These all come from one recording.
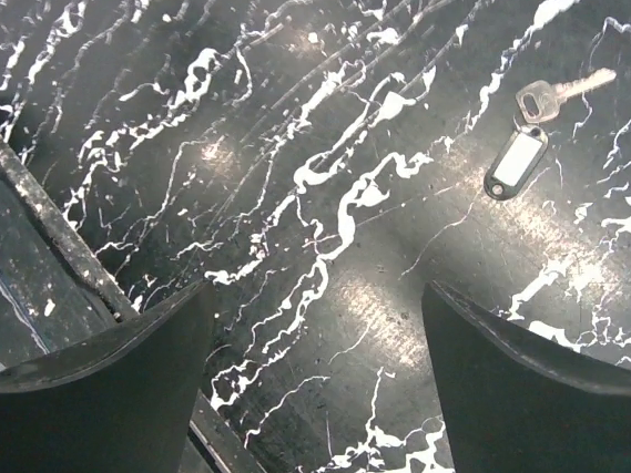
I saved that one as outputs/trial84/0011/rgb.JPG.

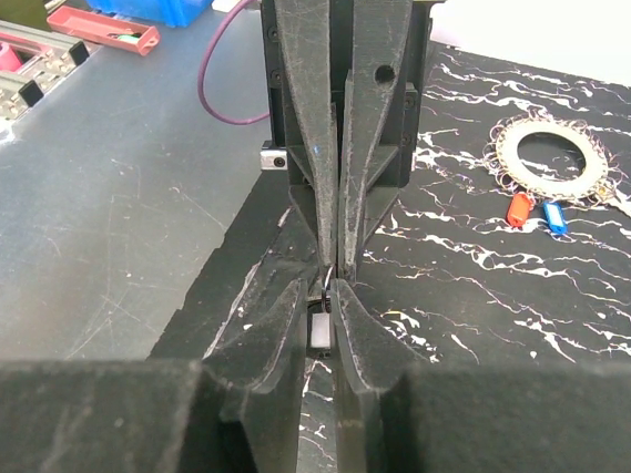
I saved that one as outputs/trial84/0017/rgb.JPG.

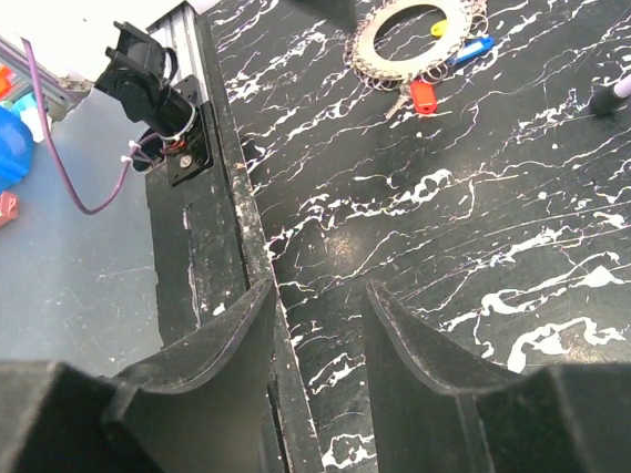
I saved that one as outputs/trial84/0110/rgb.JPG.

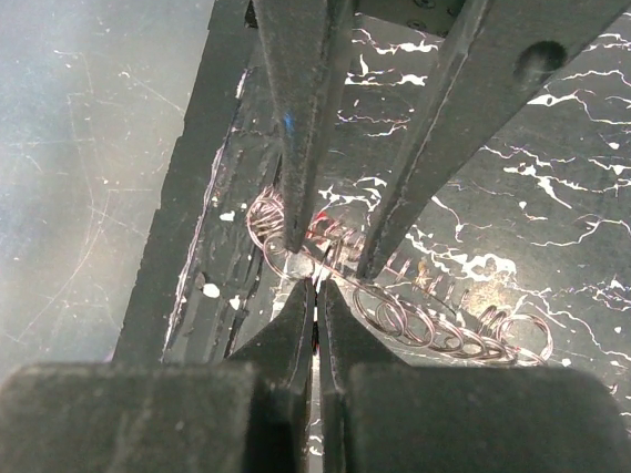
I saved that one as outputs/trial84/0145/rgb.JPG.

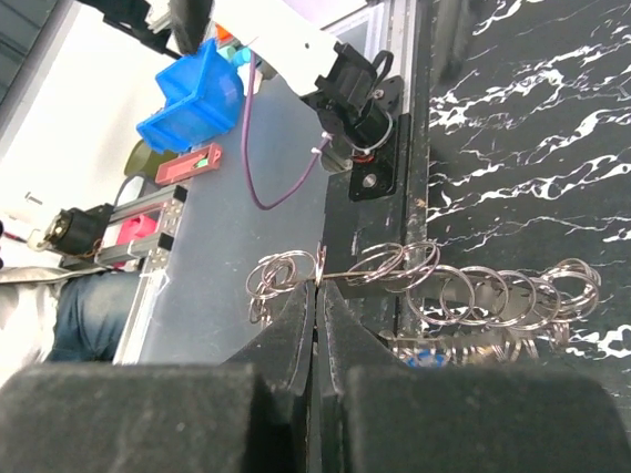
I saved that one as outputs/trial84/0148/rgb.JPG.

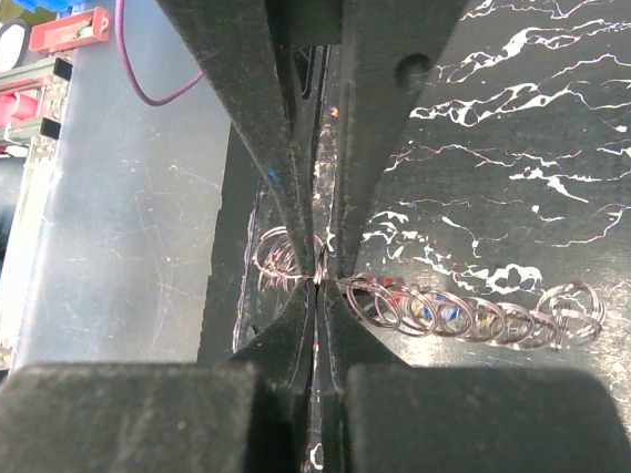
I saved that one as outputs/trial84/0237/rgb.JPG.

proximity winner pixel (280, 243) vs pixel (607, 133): pixel (607, 133)
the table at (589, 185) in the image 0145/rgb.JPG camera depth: 36.6 centimeters
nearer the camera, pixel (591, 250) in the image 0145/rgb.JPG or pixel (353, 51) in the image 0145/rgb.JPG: pixel (591, 250) in the image 0145/rgb.JPG
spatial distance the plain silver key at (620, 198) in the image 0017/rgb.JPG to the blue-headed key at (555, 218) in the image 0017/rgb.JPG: 10.1 centimeters
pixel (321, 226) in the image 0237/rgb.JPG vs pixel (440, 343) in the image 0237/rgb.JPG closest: pixel (440, 343) in the image 0237/rgb.JPG
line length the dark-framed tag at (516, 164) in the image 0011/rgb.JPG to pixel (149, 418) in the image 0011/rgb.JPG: 24.3 centimeters
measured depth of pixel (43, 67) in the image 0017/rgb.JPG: 69.6 centimeters
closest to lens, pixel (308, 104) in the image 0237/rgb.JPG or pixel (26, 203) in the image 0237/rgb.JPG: pixel (308, 104) in the image 0237/rgb.JPG
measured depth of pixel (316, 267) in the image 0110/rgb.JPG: 43.3 centimeters
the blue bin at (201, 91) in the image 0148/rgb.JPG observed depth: 82.3 centimeters
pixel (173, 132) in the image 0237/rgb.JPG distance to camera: 60.2 centimeters
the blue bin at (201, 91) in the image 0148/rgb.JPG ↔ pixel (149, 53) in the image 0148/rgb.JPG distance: 207.9 centimeters
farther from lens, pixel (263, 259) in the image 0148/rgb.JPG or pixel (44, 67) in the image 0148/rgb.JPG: pixel (44, 67) in the image 0148/rgb.JPG
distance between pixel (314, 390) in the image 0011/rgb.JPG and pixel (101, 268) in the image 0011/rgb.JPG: 21.4 centimeters
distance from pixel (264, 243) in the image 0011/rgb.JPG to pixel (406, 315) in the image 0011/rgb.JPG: 11.4 centimeters
